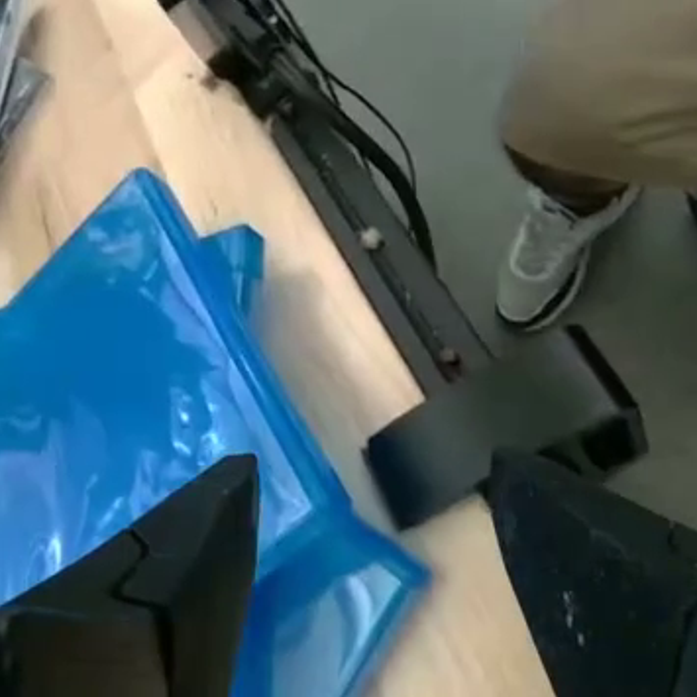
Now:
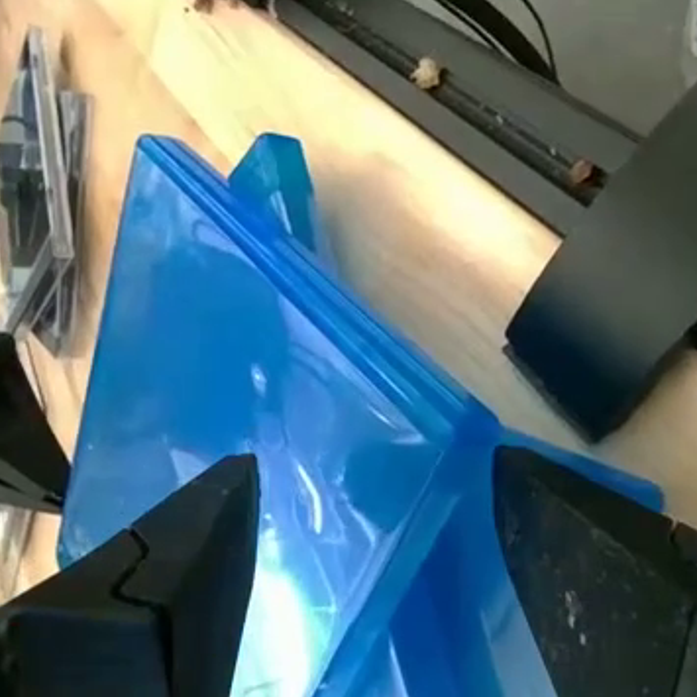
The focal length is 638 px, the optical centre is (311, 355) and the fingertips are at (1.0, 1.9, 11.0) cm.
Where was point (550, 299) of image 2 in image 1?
[404, 434]
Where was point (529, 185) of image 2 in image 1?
[414, 348]
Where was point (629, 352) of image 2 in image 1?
[441, 482]
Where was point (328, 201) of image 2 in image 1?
[268, 289]
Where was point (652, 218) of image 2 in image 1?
[483, 409]
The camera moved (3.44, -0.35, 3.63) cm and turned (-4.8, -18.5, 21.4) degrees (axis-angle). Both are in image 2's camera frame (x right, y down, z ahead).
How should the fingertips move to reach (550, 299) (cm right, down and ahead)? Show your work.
Same point in image 1: (404, 434)
Lens distortion: small
Without the rotation = (404, 434) rotated by (4.8, 18.5, -21.4) degrees = (643, 302)
Disparity in x = 643 - 550 = 93 px
Pixels from centre = 643 - 311 = 332 px
Depth = (focal length · move right - pixels from centre · move ahead) / disparity = (638 · 3.44 - 332 · 3.63) / 93 = (2194.72 - 1205.16) / 93 = 989.56 / 93 = 10.6 cm
Right of the camera = (x - centre x) · depth / focal length = (550 - 311) · 10.6 / 638 = 4.0 cm
Down from the camera = (y - centre y) · depth / focal length = (299 - 355) · 10.6 / 638 = -0.9 cm
From the fingertips = (right, down, depth) - fingertips = (4.0, -0.9, 10.6) - (1.0, 1.9, 11.0) = (3.0, -2.8, -0.4) cm
Is that point where the fingertips would close? no
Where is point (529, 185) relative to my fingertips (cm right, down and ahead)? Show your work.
Same point in image 1: (414, 348)
Lens distortion: small
Without the rotation = (414, 348) rotated by (4.8, 18.5, -21.4) degrees = (620, 208)
Disparity in x = 620 - 529 = 91 px
Pixels from centre = 620 - 311 = 309 px
Depth = (focal length · move right - pixels from centre · move ahead) / disparity = (638 · 3.44 - 309 · 3.63) / 91 = (2194.72 - 1121.67) / 91 = 1073.05 / 91 = 11.8 cm
Right of the camera = (x - centre x) · depth / focal length = (529 - 311) · 11.8 / 638 = 4.0 cm
Down from the camera = (y - centre y) · depth / focal length = (185 - 355) · 11.8 / 638 = -3.1 cm
From the fingertips = (right, down, depth) - fingertips = (4.0, -3.1, 11.8) - (1.0, 1.9, 11.0) = (3.0, -5.0, 0.8) cm
Is that point where the fingertips would close? no
